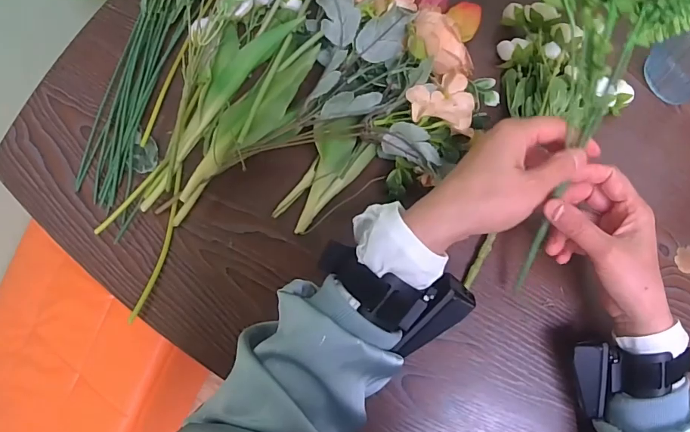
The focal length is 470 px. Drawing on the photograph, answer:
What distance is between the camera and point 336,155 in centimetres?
38.8

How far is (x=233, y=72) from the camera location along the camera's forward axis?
0.40 m

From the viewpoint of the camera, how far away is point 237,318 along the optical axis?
0.37 meters

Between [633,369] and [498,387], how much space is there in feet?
0.37

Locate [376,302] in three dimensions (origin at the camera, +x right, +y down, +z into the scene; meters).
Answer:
(0.019, 0.053, 0.285)

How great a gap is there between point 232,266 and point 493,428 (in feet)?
0.83

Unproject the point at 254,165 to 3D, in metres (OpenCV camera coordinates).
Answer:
(-0.082, -0.044, 0.410)

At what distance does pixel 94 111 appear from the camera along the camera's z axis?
0.42 meters

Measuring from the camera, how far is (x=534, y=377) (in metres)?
0.35

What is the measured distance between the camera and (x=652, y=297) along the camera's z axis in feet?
0.90

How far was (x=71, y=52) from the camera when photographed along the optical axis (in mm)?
451

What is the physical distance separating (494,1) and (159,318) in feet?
1.49

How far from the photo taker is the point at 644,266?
27.8 cm

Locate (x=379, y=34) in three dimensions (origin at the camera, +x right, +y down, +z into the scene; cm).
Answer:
(2.4, -14.5, 35.3)

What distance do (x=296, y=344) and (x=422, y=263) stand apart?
94mm

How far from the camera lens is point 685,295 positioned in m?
0.36
